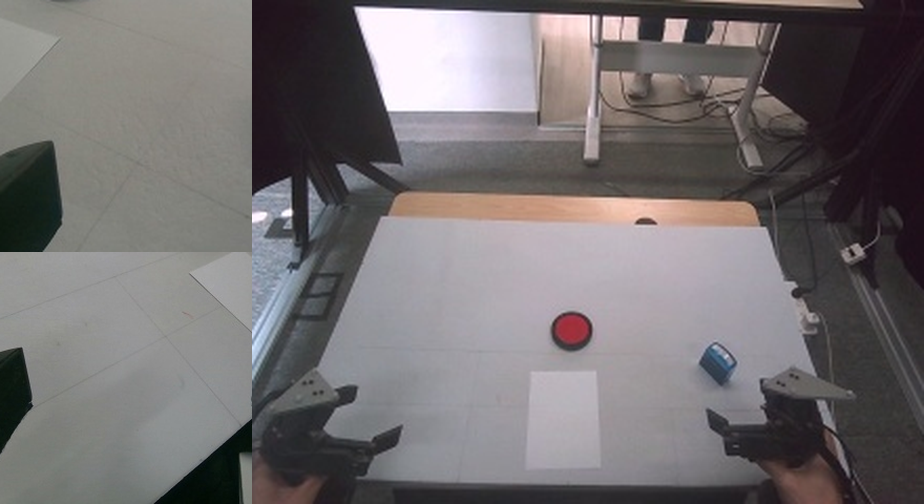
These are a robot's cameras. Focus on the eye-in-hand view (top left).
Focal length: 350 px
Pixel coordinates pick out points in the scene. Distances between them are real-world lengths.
point-to-point distance the point at column 249, row 163–the point at column 148, row 148 = 6.0cm
camera-to-point at column 141, row 198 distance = 19.0cm
Distance (the point at column 143, row 65, the point at column 141, row 198) = 9.8cm
